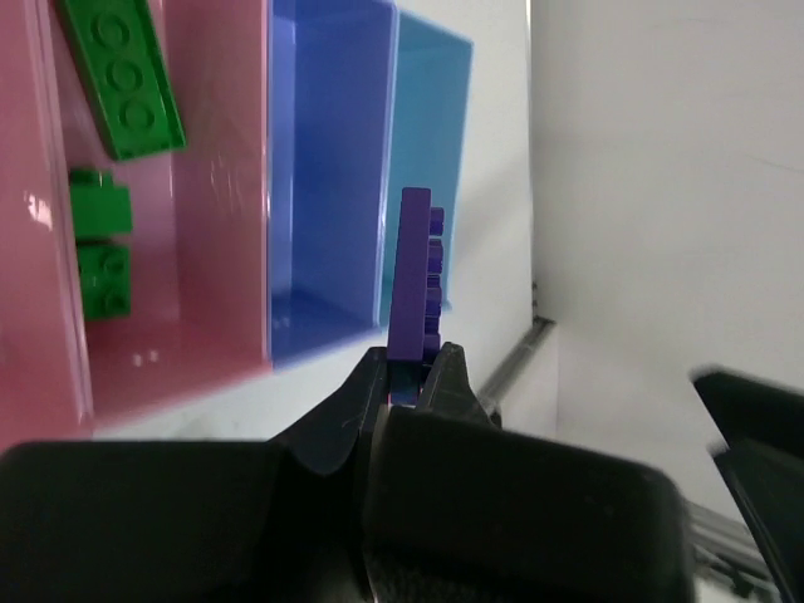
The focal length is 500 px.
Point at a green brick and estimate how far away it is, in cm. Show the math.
Location: (118, 59)
Edges: (83, 84), (163, 62)
Apparent size = √((163 − 83)² + (84 − 62)²) = 83 px
Physical size ≈ 3.3 cm
Distance from the camera = focal length × physical size ÷ apparent size = 500 × 3.3 ÷ 83 = 19.9 cm
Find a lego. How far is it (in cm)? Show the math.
Location: (102, 204)
Edges: (97, 170), (104, 237)
Apparent size = √((104 − 97)² + (237 − 170)²) = 67 px
Physical size ≈ 2.6 cm
Distance from the camera = focal length × physical size ÷ apparent size = 500 × 2.6 ÷ 67 = 19.4 cm
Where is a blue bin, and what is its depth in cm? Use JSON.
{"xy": [331, 47], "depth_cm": 25.6}
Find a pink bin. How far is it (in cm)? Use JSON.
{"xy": [73, 373], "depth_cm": 15.6}
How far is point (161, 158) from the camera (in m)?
0.23
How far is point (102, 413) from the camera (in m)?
0.17
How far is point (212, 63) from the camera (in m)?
0.20
